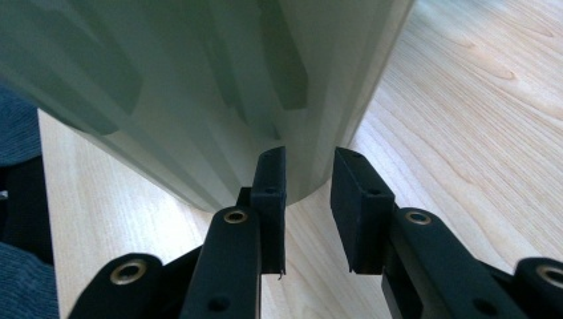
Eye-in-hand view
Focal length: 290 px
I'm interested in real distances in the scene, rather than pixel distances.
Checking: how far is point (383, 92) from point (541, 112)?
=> Around 11.0 cm
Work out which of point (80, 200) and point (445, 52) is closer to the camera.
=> Point (80, 200)
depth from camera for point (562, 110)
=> Around 20.5 cm
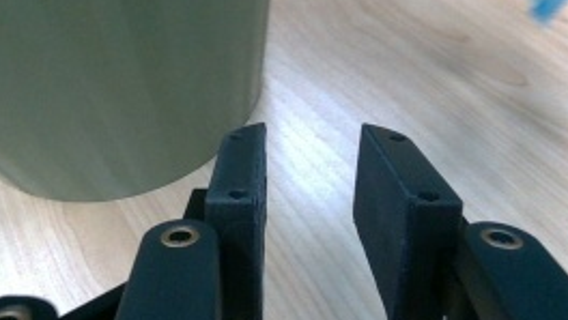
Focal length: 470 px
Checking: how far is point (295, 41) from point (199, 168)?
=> Around 10.0 cm
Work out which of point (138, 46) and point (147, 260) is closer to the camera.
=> Point (147, 260)
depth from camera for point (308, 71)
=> Around 25.8 cm
